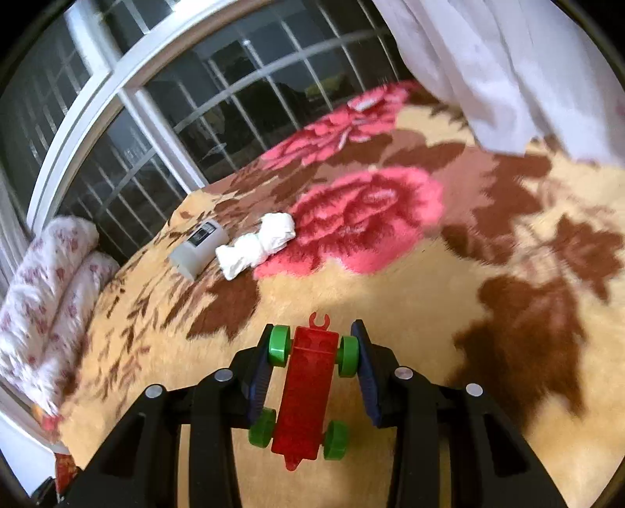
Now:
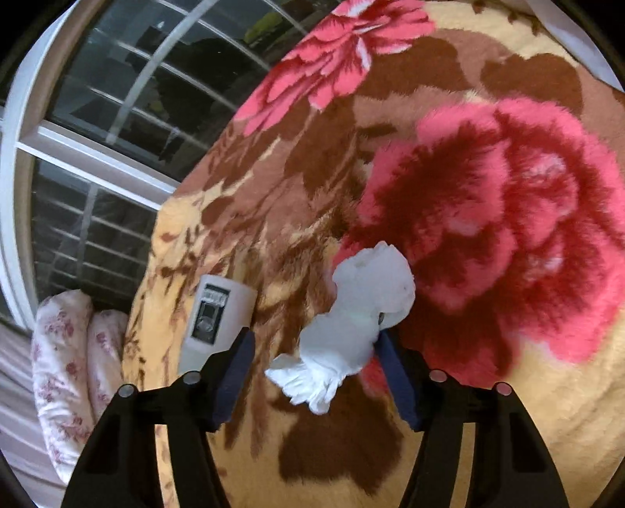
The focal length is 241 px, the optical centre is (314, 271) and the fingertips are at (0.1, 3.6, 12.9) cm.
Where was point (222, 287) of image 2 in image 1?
[214, 225]
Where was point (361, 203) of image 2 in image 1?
[292, 207]
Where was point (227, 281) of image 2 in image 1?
[217, 224]
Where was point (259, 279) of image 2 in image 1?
[232, 236]
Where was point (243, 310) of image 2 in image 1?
[218, 241]
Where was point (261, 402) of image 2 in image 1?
[201, 291]
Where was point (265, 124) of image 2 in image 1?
[275, 166]
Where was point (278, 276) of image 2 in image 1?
[242, 234]
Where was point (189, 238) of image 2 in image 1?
[201, 217]
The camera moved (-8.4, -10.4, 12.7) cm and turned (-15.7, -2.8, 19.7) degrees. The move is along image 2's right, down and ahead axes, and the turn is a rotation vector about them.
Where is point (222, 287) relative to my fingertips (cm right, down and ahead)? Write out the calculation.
Same point in image 1: (214, 225)
Lens distortion: small
Without the rotation = (214, 225) rotated by (15.7, 2.8, -19.7) degrees = (199, 192)
Parallax in y = 192 - 287 = -95 px
Pixels from centre = 192 - 271 = -79 px
Depth = (focal length · move down - pixels from centre · move ahead) / parallax = (241 · (-10.4) - (-79) · 12.7) / (-95) = (-2506.4 - (-1003.3)) / (-95) = -1503.1 / (-95) = 15.8 cm
Right of the camera ≈ -6.4 cm
Down from the camera ≈ 1.2 cm
Offset = (right, down, depth) - fingertips = (-6.4, 1.2, 15.8) - (0.1, 3.6, 12.9) = (-6.5, -2.4, 2.9) cm
Between the fingers? no
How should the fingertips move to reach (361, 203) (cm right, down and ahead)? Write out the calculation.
Same point in image 1: (292, 207)
Lens distortion: small
Without the rotation = (292, 207) rotated by (15.7, 2.8, -19.7) degrees = (267, 142)
Parallax in x = 267 - 361 = -94 px
Pixels from centre = 267 - 314 = -47 px
Depth = (focal length · move right - pixels from centre · move ahead) / parallax = (241 · (-8.4) - (-47) · 12.7) / (-94) = (-2024.4 - (-596.9)) / (-94) = -1427.5 / (-94) = 15.2 cm
Right of the camera ≈ 3.1 cm
Down from the camera ≈ -4.5 cm
Offset = (right, down, depth) - fingertips = (3.1, -4.5, 15.2) - (0.1, 3.6, 12.9) = (3.0, -8.1, 2.3) cm
Between the fingers? no
